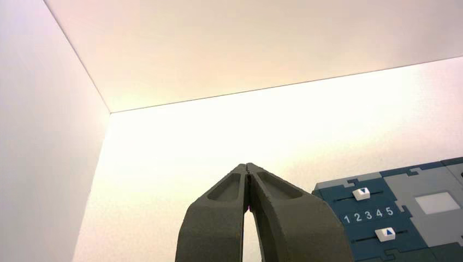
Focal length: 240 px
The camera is 16.4 inches above the table.
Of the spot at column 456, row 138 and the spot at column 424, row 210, the spot at column 456, row 138 is lower.
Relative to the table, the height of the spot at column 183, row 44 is 6.2 inches.
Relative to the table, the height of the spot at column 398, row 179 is 3.4 inches.
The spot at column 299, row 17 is 7.0 inches above the table.
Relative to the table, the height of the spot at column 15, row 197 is 5.3 inches.
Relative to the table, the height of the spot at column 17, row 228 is 4.3 inches.
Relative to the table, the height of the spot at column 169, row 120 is 0.0 inches.
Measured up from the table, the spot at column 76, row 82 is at 5.4 inches.
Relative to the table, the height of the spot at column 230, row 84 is 1.3 inches.
